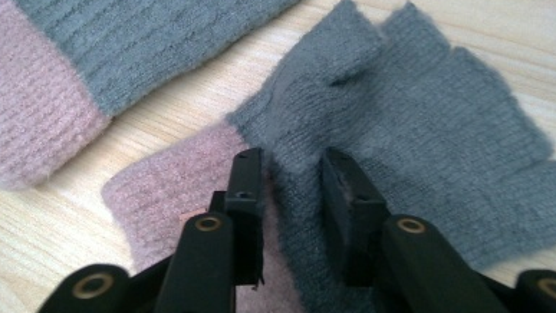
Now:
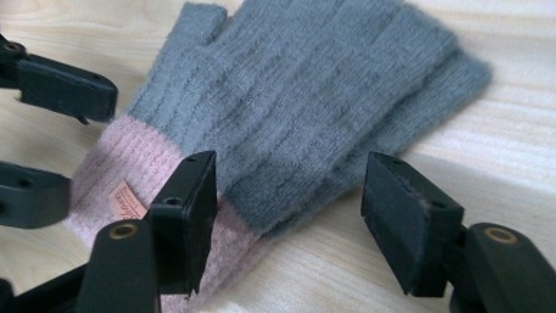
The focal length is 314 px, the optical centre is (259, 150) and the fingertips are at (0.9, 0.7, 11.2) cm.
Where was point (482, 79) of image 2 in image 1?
out of view
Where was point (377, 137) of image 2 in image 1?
[214, 25]
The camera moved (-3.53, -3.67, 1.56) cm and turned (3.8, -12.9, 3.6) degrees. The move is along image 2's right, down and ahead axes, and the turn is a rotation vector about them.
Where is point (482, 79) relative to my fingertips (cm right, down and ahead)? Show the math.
Match in image 1: out of view, so can't triangulate
Depth ≈ 10.8 cm
Right of the camera = (x - centre x) × depth / focal length = (482 - 259) × 10.8 / 314 = 7.7 cm
Down from the camera = (y - centre y) × depth / focal length = (79 - 150) × 10.8 / 314 = -2.4 cm
From the fingertips = (right, down, depth) - fingertips = (7.7, -2.4, 10.8) - (0.9, 0.7, 11.2) = (6.8, -3.1, -0.4) cm
Between the fingers? no
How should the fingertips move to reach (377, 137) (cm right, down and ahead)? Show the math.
Match in image 1: (214, 25)
Lens distortion: small
With the camera's turn undone = (214, 25) rotated by (-3.8, 12.9, -3.6) degrees = (278, 50)
Shift in x = 278 - 377 = -99 px
Pixels from centre = 278 - 259 = 19 px
Depth = (focal length × move right - pixels from centre × move ahead) / shift = (314 × (-3.53) - 19 × 1.56) / (-99) = (-1108.42 - 29.64) / (-99) = -1138.06 / (-99) = 11.5 cm
Right of the camera = (x - centre x) × depth / focal length = (377 - 259) × 11.5 / 314 = 4.3 cm
Down from the camera = (y - centre y) × depth / focal length = (137 - 150) × 11.5 / 314 = -0.5 cm
From the fingertips = (right, down, depth) - fingertips = (4.3, -0.5, 11.5) - (0.9, 0.7, 11.2) = (3.4, -1.2, 0.3) cm
Between the fingers? maybe
